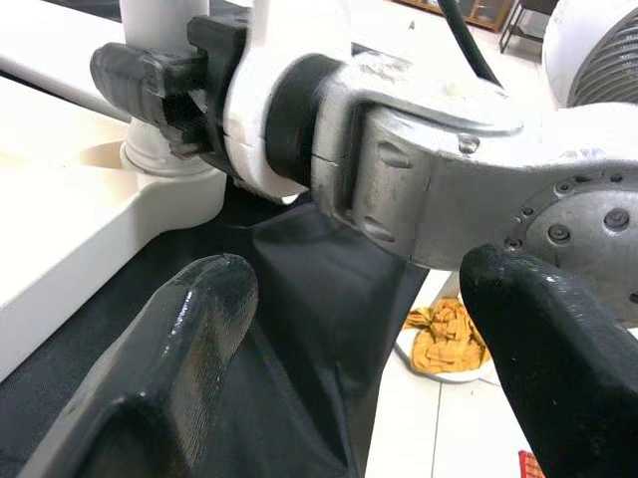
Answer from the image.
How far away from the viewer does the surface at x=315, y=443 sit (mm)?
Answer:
138 mm
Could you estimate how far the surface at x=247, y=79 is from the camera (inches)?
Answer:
5 in
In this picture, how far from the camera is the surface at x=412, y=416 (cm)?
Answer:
84 cm
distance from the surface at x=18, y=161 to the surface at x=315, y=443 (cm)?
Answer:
18 cm
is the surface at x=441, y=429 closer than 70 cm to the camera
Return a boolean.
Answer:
false
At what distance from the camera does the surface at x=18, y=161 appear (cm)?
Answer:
18 cm
